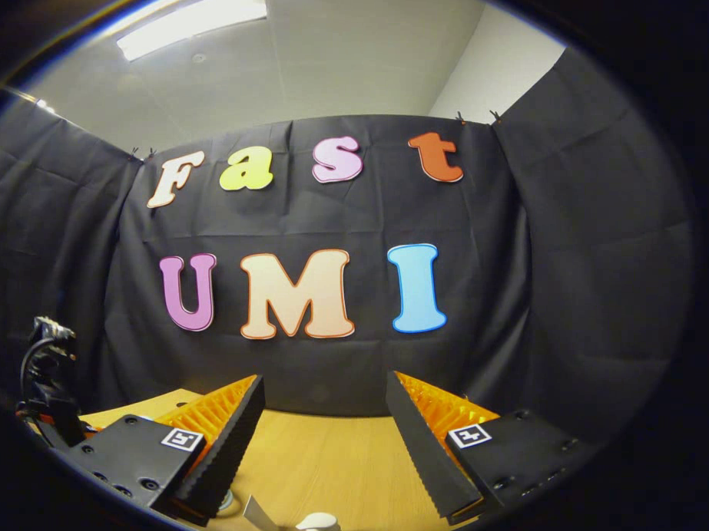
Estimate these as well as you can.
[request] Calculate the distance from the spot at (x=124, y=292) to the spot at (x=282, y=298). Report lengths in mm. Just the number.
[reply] 782
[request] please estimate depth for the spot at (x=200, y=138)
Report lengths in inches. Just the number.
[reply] 35.8
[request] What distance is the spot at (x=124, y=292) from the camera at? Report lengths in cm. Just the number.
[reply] 71.6
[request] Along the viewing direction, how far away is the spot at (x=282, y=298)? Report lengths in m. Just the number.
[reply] 0.755
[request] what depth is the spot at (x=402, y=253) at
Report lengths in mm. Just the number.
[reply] 781
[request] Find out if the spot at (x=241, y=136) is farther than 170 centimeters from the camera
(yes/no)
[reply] no
